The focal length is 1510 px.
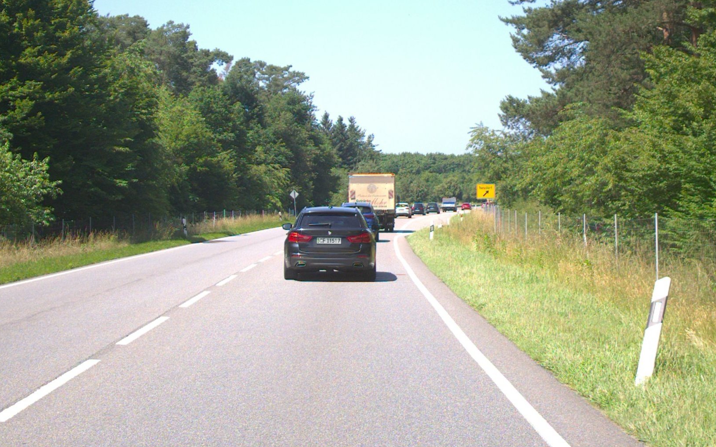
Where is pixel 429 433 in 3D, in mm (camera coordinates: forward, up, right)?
(10070, -1392, 478)

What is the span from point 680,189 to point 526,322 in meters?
24.8

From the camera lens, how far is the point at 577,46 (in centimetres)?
6268

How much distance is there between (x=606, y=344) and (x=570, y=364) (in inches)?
63.2

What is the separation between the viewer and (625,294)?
22.1m

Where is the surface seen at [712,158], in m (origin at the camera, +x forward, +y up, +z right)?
(35.60, 1.53, 8.35)

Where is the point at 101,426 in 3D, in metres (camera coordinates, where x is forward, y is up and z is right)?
(10.27, -1.37, -1.75)

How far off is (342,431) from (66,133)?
5074 centimetres

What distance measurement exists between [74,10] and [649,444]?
50801 mm

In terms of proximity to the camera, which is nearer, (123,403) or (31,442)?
(31,442)

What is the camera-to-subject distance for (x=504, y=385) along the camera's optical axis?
42.0ft

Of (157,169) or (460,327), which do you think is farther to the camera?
(157,169)

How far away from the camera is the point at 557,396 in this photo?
1200 cm

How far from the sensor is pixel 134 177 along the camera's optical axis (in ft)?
216

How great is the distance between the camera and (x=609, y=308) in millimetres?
20624

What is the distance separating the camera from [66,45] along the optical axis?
2208 inches

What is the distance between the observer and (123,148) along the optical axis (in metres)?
57.7

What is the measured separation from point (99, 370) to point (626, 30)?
42.6 meters

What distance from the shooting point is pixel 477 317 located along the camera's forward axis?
20.2 meters

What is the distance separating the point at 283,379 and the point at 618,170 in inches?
1339

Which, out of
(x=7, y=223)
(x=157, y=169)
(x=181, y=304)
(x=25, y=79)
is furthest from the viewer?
(x=157, y=169)

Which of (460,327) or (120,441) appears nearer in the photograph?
(120,441)

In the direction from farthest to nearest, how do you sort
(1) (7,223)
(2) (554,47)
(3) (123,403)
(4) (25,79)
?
(2) (554,47) > (4) (25,79) > (1) (7,223) > (3) (123,403)
